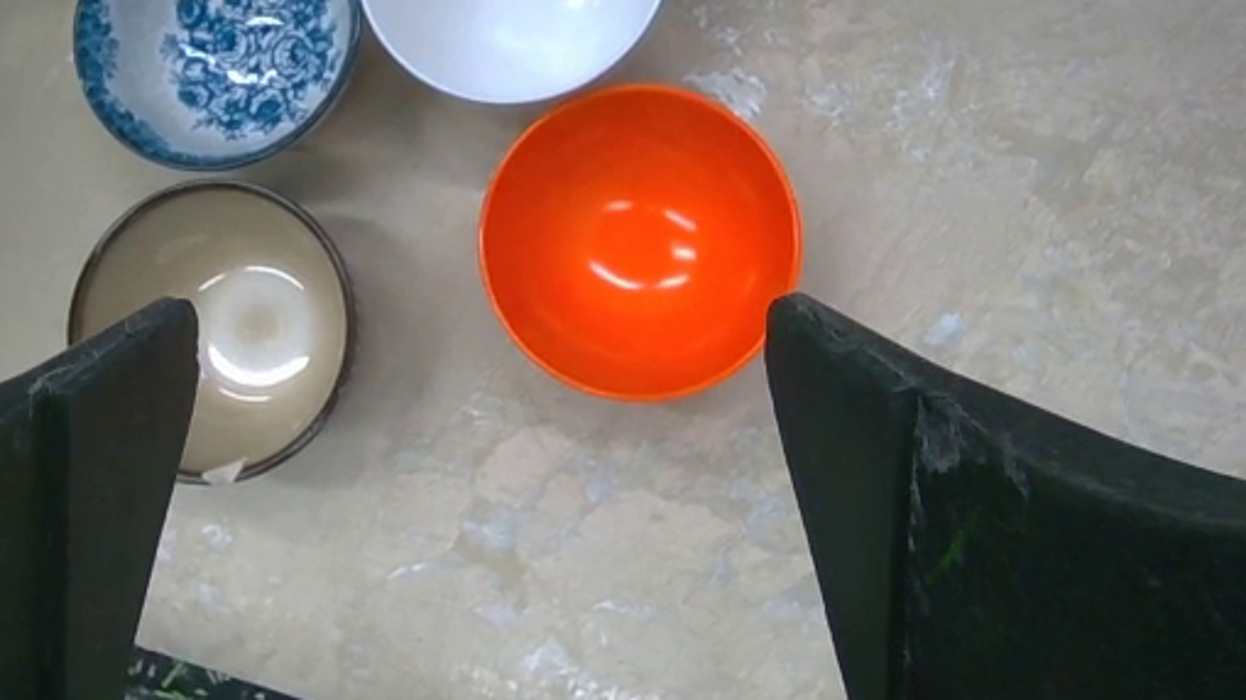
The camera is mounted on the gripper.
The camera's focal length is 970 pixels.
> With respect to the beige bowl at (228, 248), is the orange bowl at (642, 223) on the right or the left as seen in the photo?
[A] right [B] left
A
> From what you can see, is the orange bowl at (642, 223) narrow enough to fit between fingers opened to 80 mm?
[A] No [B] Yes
A
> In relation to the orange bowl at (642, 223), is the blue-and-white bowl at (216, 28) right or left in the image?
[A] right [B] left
B
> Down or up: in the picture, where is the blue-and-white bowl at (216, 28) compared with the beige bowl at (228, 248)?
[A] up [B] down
A
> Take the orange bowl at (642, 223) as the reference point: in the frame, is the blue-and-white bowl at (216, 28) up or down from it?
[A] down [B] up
B
